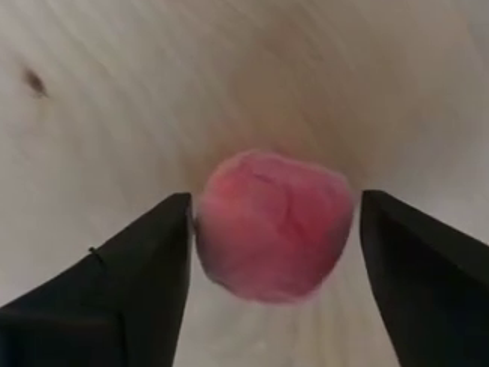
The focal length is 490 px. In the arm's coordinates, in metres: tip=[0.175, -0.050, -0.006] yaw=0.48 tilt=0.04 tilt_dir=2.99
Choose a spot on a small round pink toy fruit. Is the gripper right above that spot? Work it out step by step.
Small round pink toy fruit: pixel (274, 208)
Going straight down, the gripper lands at: (274, 211)
Error right in the image ≈ -0.001 m
Error up in the image ≈ 0.005 m
Image right, in the arm's axes = (cos(yaw), sin(yaw)) = (cos(0.48), sin(0.48)) = (0.887, 0.462)
Image up, in the arm's axes = (-sin(yaw), cos(yaw)) = (-0.462, 0.887)
Move = error right · image right + error up · image up = -0.001 · (0.887, 0.462) + 0.005 · (-0.462, 0.887) = (-0.003, 0.004) m
Target = tip + move = (0.175, -0.050) + (-0.003, 0.004) = (0.172, -0.046) m
Distance to move = √((-0.003)² + 0.004²) = 0.005 m
Lined up (within 0.02 m)? 0.005 < 0.02, so yes
